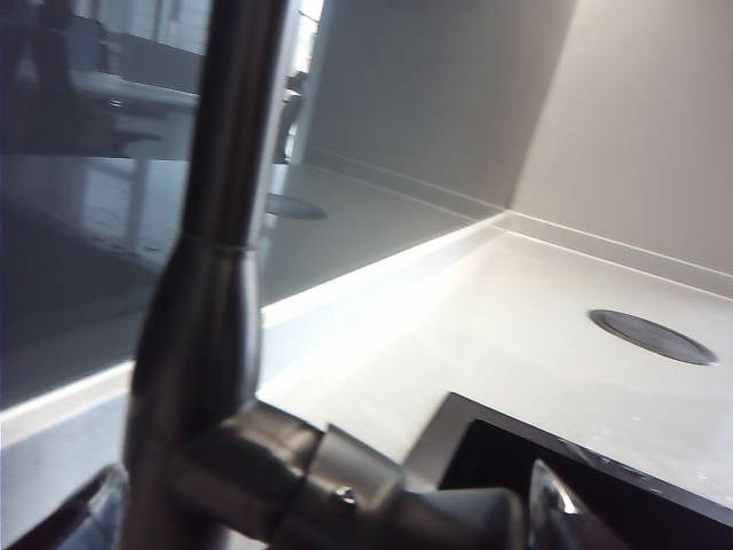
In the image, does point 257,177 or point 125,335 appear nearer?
point 257,177

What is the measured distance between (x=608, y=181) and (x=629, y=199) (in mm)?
61

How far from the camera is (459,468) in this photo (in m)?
0.34

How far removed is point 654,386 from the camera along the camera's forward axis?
0.54 m

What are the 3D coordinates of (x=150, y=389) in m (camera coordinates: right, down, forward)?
(-0.068, 0.034, 0.159)

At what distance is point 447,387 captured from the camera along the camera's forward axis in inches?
16.80

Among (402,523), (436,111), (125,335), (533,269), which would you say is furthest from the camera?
(533,269)

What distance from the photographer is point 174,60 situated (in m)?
0.24

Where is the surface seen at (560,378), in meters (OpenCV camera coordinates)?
(0.178, 0.099, 0.503)

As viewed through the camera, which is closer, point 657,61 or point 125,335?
point 125,335

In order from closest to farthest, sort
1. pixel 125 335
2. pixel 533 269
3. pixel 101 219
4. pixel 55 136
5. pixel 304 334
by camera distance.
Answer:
1. pixel 55 136
2. pixel 101 219
3. pixel 125 335
4. pixel 304 334
5. pixel 533 269

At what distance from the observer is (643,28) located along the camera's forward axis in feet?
3.68

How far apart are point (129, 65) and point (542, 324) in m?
0.56

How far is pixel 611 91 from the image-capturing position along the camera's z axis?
116.7 centimetres

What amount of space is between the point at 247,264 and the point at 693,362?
0.67 meters

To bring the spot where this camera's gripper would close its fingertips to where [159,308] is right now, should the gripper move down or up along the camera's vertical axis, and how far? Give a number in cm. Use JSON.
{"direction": "up", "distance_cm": 2.8}

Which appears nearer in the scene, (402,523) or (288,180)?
(402,523)

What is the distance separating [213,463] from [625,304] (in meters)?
0.86

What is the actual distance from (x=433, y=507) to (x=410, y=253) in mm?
473

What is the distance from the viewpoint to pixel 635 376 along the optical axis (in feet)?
1.84

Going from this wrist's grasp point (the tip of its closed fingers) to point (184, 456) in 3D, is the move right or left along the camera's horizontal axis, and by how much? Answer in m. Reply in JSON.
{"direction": "left", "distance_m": 0.049}

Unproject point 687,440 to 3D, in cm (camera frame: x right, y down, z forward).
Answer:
(26.3, 13.9, 44.1)

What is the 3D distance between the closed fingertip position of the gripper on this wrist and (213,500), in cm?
8.0

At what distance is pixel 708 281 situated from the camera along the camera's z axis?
1.14 m

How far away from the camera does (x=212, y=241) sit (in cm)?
15.1

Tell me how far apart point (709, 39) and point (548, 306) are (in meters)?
0.77

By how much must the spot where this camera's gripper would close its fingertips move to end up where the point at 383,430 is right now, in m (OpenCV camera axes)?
(0.014, 0.064, 0.251)
